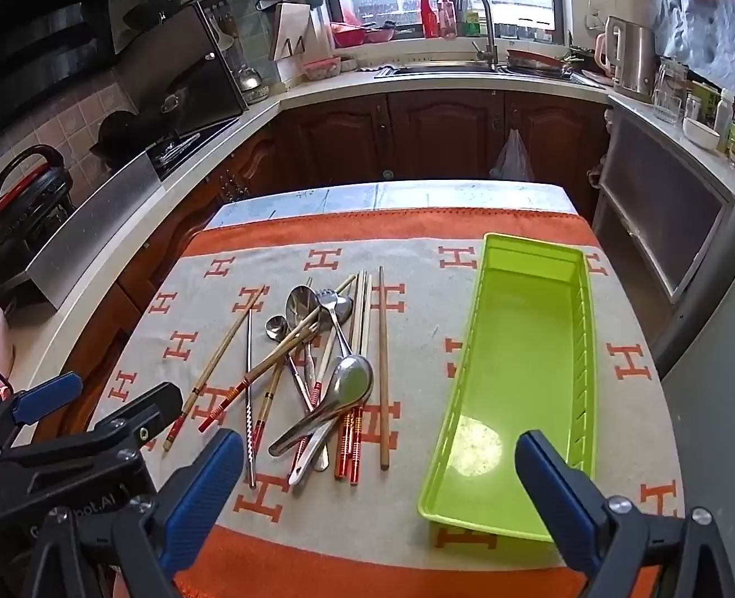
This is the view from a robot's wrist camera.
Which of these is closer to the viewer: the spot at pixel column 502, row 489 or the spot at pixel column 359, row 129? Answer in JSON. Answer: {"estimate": "spot at pixel column 502, row 489"}
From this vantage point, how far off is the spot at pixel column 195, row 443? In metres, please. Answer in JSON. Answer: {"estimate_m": 0.289}
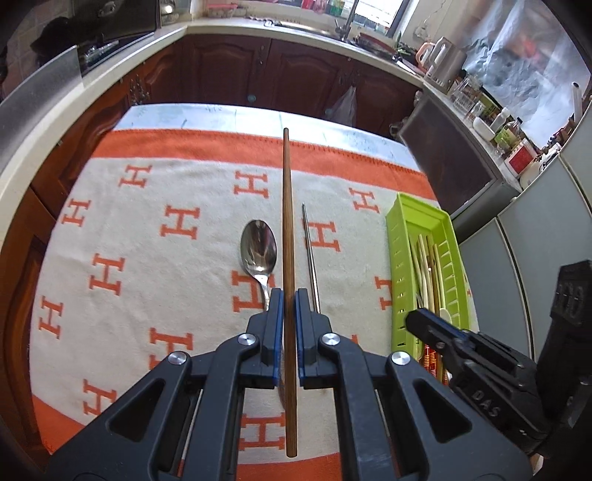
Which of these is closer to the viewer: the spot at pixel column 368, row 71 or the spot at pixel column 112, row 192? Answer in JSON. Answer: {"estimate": "spot at pixel column 112, row 192"}
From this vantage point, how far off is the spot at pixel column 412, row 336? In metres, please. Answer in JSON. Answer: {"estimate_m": 0.198}
